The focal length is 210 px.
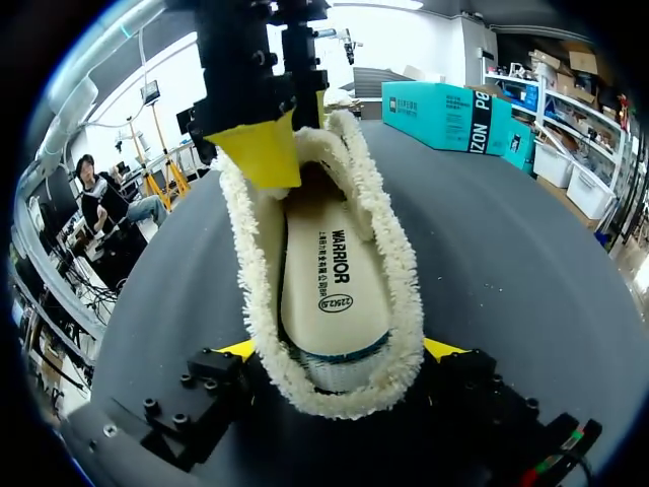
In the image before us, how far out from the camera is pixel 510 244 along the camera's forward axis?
0.157 metres

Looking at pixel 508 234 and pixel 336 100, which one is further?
pixel 336 100

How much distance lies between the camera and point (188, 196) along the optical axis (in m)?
0.299

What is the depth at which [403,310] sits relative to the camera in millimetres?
70

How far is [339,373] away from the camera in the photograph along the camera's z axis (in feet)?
0.253

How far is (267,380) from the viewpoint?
0.096 m

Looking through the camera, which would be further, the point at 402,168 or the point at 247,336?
the point at 402,168

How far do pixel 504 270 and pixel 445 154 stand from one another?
29.8 cm

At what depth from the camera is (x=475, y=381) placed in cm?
5.2

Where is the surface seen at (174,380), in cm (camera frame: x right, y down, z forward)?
(-10.8, 8.2, 9.3)

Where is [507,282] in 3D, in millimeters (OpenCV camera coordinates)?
(133, 19, 128)

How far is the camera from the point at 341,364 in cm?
8.0

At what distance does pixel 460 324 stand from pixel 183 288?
0.216m

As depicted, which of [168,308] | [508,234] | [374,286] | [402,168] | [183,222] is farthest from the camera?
[402,168]

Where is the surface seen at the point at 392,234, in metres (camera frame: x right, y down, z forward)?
(0.021, -0.009, 0.080)

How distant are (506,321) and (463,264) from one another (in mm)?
57

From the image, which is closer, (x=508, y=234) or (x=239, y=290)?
(x=239, y=290)

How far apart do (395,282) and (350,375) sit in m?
0.041

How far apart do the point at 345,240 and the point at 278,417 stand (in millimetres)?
104

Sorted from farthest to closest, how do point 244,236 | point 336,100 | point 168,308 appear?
point 336,100, point 168,308, point 244,236

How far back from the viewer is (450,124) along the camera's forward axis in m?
0.316

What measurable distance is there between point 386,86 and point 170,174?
3.253 m

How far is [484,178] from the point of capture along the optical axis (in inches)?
10.35
